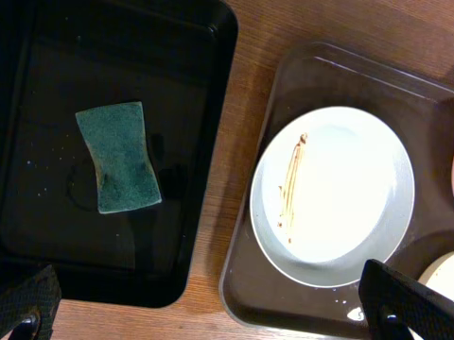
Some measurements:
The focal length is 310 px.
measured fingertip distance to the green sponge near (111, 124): 19.4 cm
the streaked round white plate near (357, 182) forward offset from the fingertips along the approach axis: 22.8 cm
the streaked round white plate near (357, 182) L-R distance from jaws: Right by 16.1 cm
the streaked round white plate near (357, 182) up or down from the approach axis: Down
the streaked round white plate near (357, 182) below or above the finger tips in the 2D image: Above
